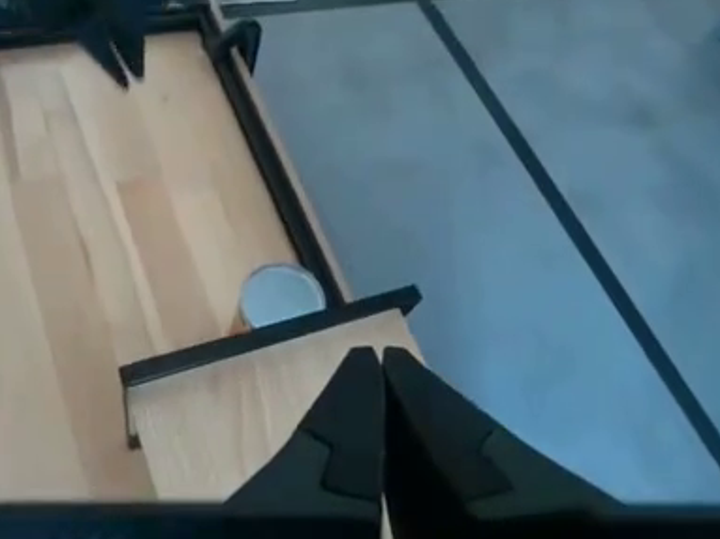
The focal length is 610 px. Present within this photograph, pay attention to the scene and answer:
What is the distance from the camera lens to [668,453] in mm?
1650

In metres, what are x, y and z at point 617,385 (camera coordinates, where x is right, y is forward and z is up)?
(0.691, 1.701, -0.315)

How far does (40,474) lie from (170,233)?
241 millimetres

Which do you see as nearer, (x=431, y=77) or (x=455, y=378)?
(x=455, y=378)

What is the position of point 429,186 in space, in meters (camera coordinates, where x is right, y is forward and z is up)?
(0.200, 1.830, 0.244)

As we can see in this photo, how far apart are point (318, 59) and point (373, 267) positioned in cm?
74.6

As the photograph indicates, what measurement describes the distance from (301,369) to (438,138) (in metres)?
1.634

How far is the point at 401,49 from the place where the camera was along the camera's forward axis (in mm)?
2081

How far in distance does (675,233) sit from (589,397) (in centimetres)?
73.3

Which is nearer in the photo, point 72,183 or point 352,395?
point 352,395

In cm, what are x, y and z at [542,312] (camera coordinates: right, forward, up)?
(50.1, 174.0, -12.0)

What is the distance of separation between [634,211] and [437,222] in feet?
2.364

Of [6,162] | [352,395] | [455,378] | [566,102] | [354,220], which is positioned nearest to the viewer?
[352,395]

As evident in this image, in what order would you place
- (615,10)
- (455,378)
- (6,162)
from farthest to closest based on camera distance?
(615,10)
(455,378)
(6,162)

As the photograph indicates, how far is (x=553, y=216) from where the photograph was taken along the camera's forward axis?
1.925 m

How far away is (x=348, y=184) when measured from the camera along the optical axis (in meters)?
1.738

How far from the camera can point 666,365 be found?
1.788 meters

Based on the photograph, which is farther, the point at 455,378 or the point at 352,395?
the point at 455,378

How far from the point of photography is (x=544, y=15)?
95.05 inches

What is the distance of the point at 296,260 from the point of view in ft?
1.991

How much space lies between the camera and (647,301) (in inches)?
73.96

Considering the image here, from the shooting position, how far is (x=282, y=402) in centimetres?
38.6

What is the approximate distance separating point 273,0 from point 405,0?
1.623ft
